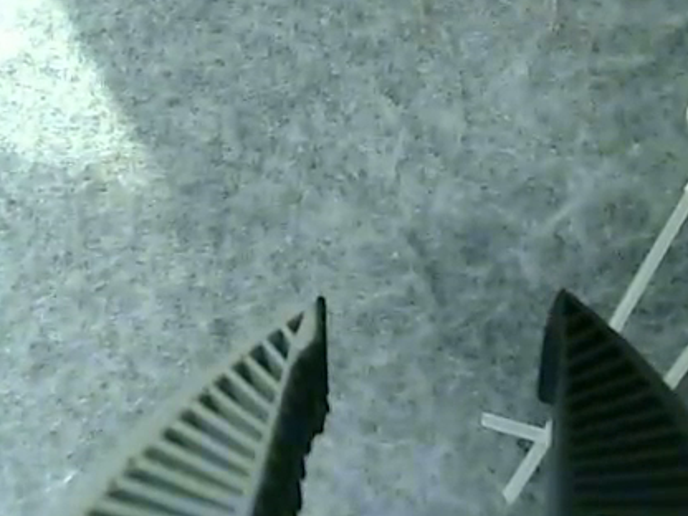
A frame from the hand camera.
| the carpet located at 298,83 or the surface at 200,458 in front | the surface at 200,458 |
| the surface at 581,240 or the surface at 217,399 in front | the surface at 217,399 |
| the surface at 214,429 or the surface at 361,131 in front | the surface at 214,429 |
